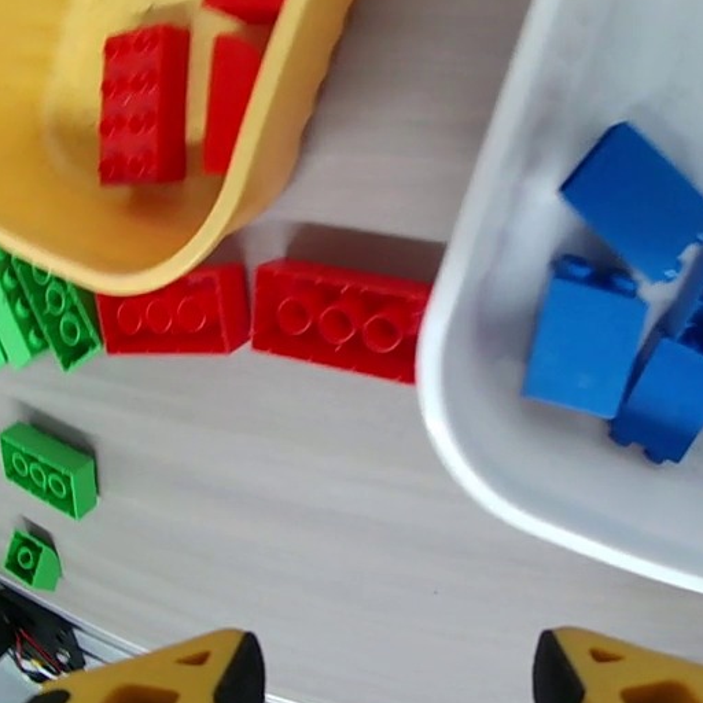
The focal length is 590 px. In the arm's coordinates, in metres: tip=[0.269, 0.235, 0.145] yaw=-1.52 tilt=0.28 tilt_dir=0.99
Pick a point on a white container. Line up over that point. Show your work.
White container: pixel (684, 43)
Spot straight below the gripper: (474, 479)
Offset right in the image ≈ 0.066 m
Offset up in the image ≈ 0.134 m
Image right, in the arm's axes = (cos(yaw), sin(yaw)) = (cos(-1.52), sin(-1.52)) = (0.051, -0.999)
Image up, in the arm's axes = (-sin(yaw), cos(yaw)) = (0.999, 0.051)
Move = offset right × image right + offset up × image up = 0.066 × (0.051, -0.999) + 0.134 × (0.999, 0.051) = (0.137, -0.059) m
Target = tip + move = (0.269, 0.235) + (0.137, -0.059) = (0.406, 0.176) m
Distance to move = √(0.137² + (-0.059)²) = 0.149 m
Already lined up (within 0.02 m)? 0.149 ≥ 0.02, so no
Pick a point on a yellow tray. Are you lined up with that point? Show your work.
Yellow tray: pixel (25, 72)
Spot straight below the gripper: (474, 479)
Offset right in the image ≈ -0.202 m
Offset up in the image ≈ 0.147 m
Image right, in the arm's axes = (cos(yaw), sin(yaw)) = (cos(-1.52), sin(-1.52)) = (0.051, -0.999)
Image up, in the arm's axes = (-sin(yaw), cos(yaw)) = (0.999, 0.051)
Move = offset right × image right + offset up × image up = -0.202 × (0.051, -0.999) + 0.147 × (0.999, 0.051) = (0.137, 0.209) m
Target = tip + move = (0.269, 0.235) + (0.137, 0.209) = (0.406, 0.444) m
Distance to move = √(0.137² + 0.209²) = 0.250 m
Lined up (within 0.02 m)? 0.250 ≥ 0.02, so no
